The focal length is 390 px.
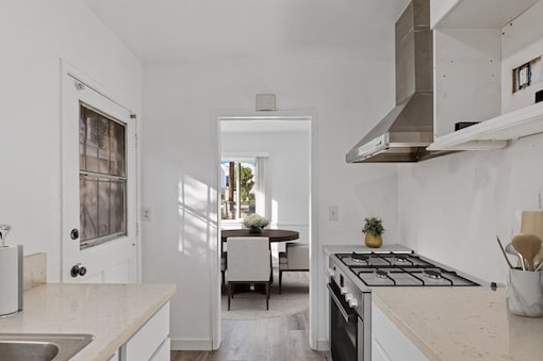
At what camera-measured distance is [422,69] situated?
2.26 metres

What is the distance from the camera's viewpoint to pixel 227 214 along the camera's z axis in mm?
7120

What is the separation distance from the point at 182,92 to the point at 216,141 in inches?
19.9

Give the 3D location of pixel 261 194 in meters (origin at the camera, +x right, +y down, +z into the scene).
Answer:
(-0.18, 0.25, 7.00)

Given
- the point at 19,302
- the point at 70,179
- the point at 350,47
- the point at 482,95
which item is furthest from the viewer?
the point at 350,47

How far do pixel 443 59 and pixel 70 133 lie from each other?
74.6 inches

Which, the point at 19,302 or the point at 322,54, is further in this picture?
the point at 322,54

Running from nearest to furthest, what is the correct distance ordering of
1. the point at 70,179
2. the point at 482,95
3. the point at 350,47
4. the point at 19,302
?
the point at 19,302
the point at 482,95
the point at 70,179
the point at 350,47

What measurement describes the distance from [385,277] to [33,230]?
5.62ft

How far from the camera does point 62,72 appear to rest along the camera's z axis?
6.70ft

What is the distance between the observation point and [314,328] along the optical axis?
325 centimetres

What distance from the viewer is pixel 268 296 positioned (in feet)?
14.5

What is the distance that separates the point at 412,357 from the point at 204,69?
2.82m

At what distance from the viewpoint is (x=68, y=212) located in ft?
6.83

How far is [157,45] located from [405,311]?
2.56m

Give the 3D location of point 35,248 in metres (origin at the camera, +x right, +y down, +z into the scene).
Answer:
(-1.10, 0.32, 1.81)

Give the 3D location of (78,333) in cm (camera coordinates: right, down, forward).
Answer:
(-56, 44, 110)

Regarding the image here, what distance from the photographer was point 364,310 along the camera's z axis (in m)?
1.75

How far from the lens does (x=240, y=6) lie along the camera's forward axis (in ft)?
7.84

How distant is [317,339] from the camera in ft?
10.6

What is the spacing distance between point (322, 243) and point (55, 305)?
2.25 m

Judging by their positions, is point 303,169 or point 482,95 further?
point 303,169
